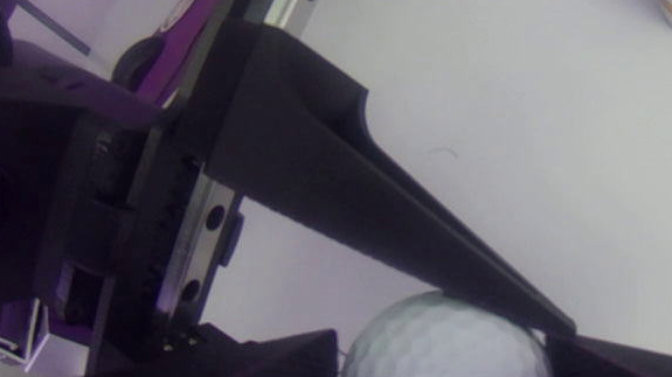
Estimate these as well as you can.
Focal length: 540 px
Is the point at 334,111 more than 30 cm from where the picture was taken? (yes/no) no
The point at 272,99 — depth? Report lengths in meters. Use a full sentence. The camera is separated from the point at 272,99 by 0.10 m.
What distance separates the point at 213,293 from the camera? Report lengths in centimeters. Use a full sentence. In this image, the depth of the point at 213,293 is roughly 42 cm.
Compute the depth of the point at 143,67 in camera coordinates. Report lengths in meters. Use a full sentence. The depth of the point at 143,67 is 0.74 m.
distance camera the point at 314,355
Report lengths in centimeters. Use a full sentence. Measured from the camera, the point at 314,355 is 11 cm away.
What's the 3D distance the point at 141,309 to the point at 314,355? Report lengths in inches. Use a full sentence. distance from the point at 141,309 to the point at 314,355 is roughly 2 in
